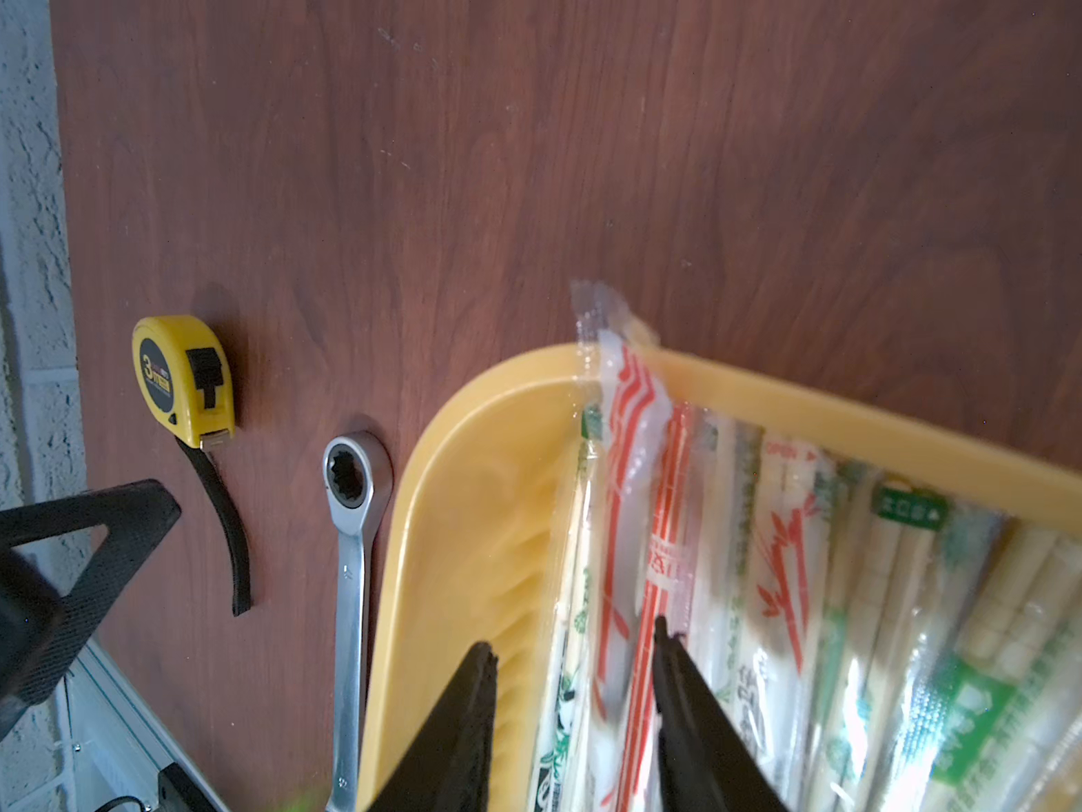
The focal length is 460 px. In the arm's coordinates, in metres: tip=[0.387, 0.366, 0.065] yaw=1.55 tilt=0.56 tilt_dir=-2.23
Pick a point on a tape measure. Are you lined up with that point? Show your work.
Tape measure: at (182, 369)
Spot straight below the gripper: (639, 602)
Error right in the picture ≈ -0.219 m
Error up in the picture ≈ 0.050 m
Picture right, in the arm's axes = (cos(yaw), sin(yaw)) = (cos(1.55), sin(1.55)) = (0.021, 1.000)
Picture up, in the arm's axes = (-sin(yaw), cos(yaw)) = (-1.000, 0.021)
Move = error right × picture right + error up × picture up = -0.219 × (0.021, 1.000) + 0.050 × (-1.000, 0.021) = (-0.055, -0.218) m
Goal = tip + move = (0.387, 0.366) + (-0.055, -0.218) = (0.332, 0.148) m
Length of the move = √((-0.055)² + (-0.218)²) = 0.225 m
Lined up (within 0.02 m)? 0.225 ≥ 0.02, so no
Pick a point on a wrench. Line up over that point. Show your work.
Wrench: at (356, 463)
Spot straight below the gripper: (639, 602)
Error right in the picture ≈ -0.135 m
Error up in the picture ≈ 0.014 m
Picture right, in the arm's axes = (cos(yaw), sin(yaw)) = (cos(1.55), sin(1.55)) = (0.021, 1.000)
Picture up, in the arm's axes = (-sin(yaw), cos(yaw)) = (-1.000, 0.021)
Move = error right × picture right + error up × picture up = -0.135 × (0.021, 1.000) + 0.014 × (-1.000, 0.021) = (-0.017, -0.135) m
Goal = tip + move = (0.387, 0.366) + (-0.017, -0.135) = (0.370, 0.231) m
Length of the move = √((-0.017)² + (-0.135)²) = 0.136 m
Lined up to begin with (within 0.02 m)? 0.136 ≥ 0.02, so no
